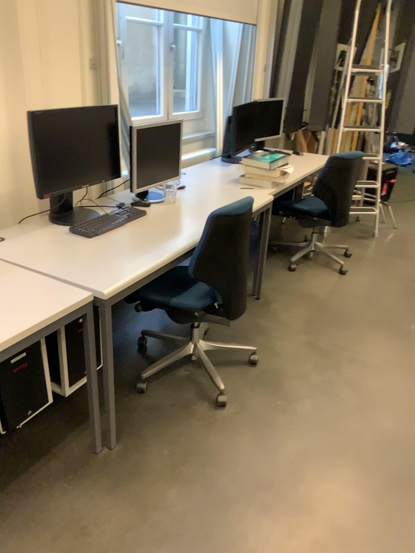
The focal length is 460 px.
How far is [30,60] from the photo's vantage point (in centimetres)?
207

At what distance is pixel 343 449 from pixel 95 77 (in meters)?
2.22

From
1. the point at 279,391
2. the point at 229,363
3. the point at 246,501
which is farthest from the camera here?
the point at 229,363

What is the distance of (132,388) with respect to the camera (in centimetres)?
222

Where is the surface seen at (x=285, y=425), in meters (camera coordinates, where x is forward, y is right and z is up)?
(2.05, 0.35, -0.70)

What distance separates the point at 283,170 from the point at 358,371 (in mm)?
1599

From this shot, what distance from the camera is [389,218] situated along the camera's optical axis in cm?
480

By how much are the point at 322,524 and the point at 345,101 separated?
3588mm

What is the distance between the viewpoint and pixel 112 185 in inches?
105

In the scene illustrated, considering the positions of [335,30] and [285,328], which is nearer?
[285,328]

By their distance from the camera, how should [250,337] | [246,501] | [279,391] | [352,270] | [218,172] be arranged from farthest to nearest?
[352,270] > [218,172] > [250,337] > [279,391] > [246,501]

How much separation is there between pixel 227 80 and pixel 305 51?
76cm

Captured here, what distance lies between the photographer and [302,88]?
428cm

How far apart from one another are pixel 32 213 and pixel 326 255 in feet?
8.15

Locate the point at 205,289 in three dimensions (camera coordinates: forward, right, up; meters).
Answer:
(2.26, -0.01, -0.09)

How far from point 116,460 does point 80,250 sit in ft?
2.83

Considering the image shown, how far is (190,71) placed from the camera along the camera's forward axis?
14.6 feet

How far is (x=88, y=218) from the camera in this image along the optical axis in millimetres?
2191

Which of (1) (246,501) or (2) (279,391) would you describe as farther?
(2) (279,391)

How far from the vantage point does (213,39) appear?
433 centimetres

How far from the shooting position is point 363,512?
167 cm

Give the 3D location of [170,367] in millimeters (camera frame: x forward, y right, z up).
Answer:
(2402, -188, -508)

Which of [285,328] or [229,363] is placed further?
[285,328]
